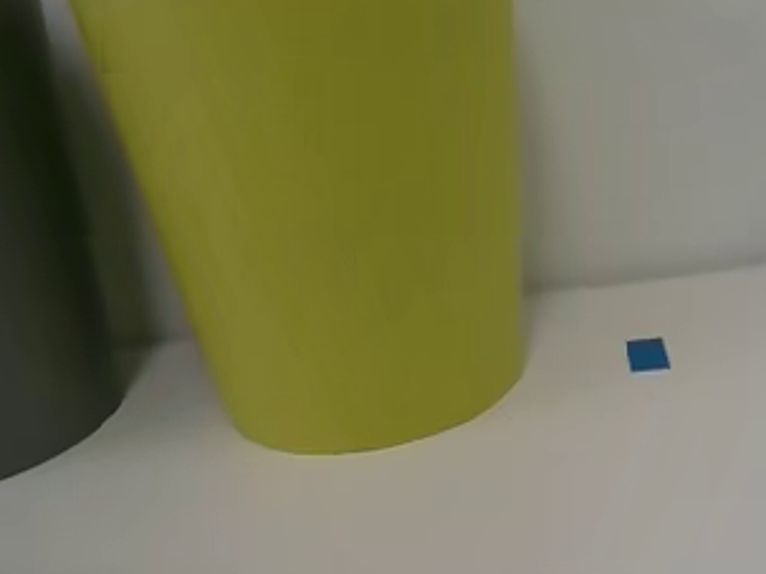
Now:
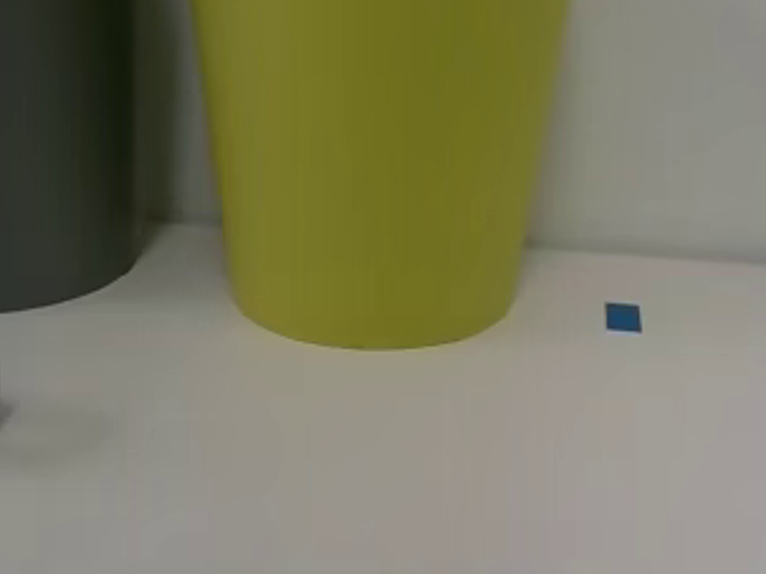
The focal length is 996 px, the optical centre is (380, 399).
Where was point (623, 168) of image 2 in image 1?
[616, 192]
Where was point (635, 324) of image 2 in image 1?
[661, 359]
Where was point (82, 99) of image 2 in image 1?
[26, 247]
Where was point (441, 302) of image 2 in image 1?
[444, 382]
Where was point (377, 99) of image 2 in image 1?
[326, 184]
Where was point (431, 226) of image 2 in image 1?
[415, 304]
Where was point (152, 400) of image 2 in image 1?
[150, 556]
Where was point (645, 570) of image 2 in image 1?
out of view
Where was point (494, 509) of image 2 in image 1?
out of view
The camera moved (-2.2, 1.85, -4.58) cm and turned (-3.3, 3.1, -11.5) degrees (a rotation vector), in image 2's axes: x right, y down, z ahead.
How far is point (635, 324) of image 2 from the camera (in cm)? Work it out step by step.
In image 1: (661, 359)
Lens distortion: small
Corrected for the turn = (661, 359) rotated by (3.3, -3.1, 11.5) degrees = (613, 354)
Disparity in y = 354 − 324 = 30 px
Pixels from centre = 354 − 399 = -45 px
Depth = (focal length × move down − pixels from centre × move ahead) ÷ disparity = (996 × 1.85 − (-45) × (-4.58)) ÷ 30 = (1842.6 − 206.1) ÷ 30 = 1636.5 ÷ 30 = 54.5 cm
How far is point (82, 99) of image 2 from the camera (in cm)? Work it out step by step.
In image 1: (26, 247)
Lens distortion: small
Corrected for the turn = (26, 247) rotated by (3.3, -3.1, 11.5) degrees = (4, 109)
Disparity in x = 4 − 82 = -78 px
Pixels from centre = 4 − 380 = -376 px
Depth = (focal length × move right − pixels from centre × move ahead) ÷ disparity = (996 × (-2.2) − (-376) × (-4.58)) ÷ (-78) = (-2191.2 − 1722.08) ÷ (-78) = -3913.28 ÷ (-78) = 50.2 cm
